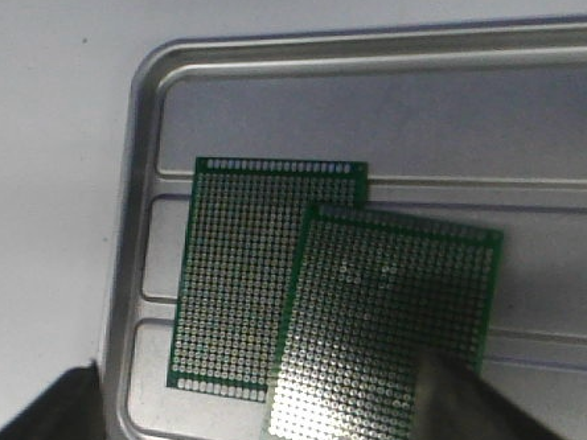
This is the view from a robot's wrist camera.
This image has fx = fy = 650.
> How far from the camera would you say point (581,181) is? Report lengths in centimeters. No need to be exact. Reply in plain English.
Point (581,181) appears at a camera distance of 20 centimeters.
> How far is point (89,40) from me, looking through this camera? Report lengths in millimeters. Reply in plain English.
Along the camera's viewing axis, point (89,40) is 256 millimeters out.
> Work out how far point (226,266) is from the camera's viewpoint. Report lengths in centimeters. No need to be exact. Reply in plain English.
From the lens, point (226,266) is about 22 centimeters away.
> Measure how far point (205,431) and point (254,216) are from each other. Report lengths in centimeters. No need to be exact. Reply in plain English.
Point (205,431) and point (254,216) sit about 7 centimeters from each other.
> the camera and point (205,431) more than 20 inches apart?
nope
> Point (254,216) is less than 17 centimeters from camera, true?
nope
